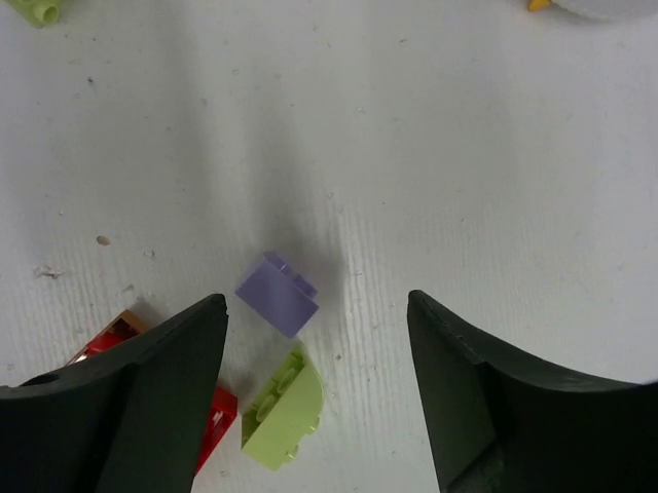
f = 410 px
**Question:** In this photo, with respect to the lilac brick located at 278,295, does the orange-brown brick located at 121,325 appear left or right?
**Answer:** left

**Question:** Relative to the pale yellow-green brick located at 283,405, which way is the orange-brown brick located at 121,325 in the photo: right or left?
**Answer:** left

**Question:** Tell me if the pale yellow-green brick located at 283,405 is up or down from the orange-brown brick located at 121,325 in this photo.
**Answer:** down

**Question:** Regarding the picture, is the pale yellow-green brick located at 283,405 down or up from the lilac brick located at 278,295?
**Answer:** down

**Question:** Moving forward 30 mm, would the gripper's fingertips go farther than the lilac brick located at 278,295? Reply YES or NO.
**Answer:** YES.

